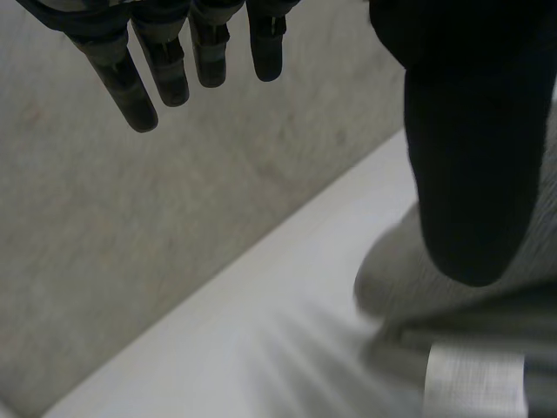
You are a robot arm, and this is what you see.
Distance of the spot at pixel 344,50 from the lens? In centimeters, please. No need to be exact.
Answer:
That's 74cm.
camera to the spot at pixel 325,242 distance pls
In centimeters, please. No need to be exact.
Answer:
Depth: 49cm.
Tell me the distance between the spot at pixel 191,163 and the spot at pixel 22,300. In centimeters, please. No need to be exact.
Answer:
Around 36cm, point to point.
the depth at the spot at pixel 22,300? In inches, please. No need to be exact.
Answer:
22in, roughly.
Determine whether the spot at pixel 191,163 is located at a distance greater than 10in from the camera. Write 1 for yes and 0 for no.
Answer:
1
